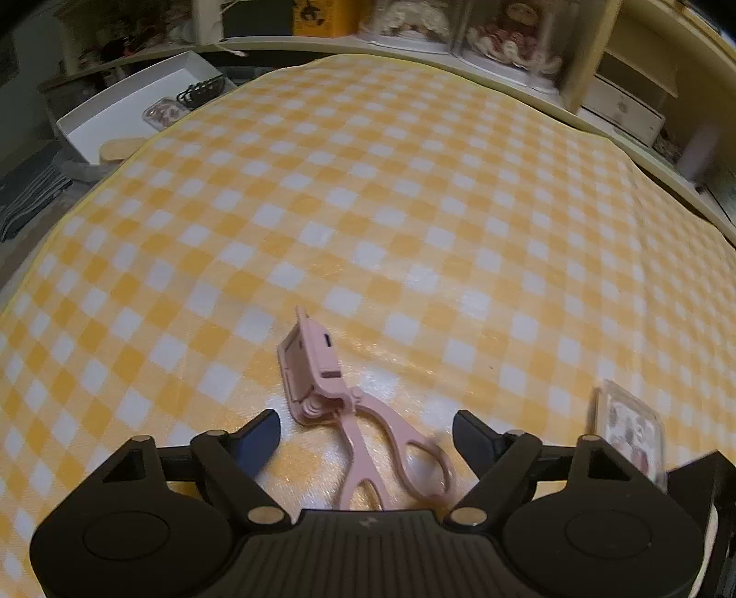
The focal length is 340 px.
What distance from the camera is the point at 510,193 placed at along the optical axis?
0.911 ft

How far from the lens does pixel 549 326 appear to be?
22.3cm

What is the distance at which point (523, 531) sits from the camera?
0.053m

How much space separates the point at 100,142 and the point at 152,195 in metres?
0.334

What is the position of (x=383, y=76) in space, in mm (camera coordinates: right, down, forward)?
(24, -342, 357)

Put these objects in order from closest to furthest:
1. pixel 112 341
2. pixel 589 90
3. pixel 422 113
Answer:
pixel 112 341 → pixel 422 113 → pixel 589 90

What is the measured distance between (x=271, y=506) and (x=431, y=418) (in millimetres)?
134

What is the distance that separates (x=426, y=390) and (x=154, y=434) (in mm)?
157

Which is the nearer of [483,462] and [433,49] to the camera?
[483,462]

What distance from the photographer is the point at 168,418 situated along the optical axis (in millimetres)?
163

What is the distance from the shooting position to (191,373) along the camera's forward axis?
0.177 m

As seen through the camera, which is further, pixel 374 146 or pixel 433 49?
pixel 433 49

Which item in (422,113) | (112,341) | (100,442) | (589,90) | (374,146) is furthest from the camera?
(589,90)

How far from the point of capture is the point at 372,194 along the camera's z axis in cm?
25.3

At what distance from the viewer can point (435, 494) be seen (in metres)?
0.167

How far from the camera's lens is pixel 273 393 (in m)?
0.180

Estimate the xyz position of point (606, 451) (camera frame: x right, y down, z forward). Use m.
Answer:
(0.069, 0.033, 0.077)

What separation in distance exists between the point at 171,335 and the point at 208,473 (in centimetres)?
13.8

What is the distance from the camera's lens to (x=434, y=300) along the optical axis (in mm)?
220

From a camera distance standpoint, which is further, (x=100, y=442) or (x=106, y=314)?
(x=106, y=314)

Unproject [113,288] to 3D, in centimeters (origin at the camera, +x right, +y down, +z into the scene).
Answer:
(-17.5, -3.3, 19.0)

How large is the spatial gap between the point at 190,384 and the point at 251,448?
0.085m

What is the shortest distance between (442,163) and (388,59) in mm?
272
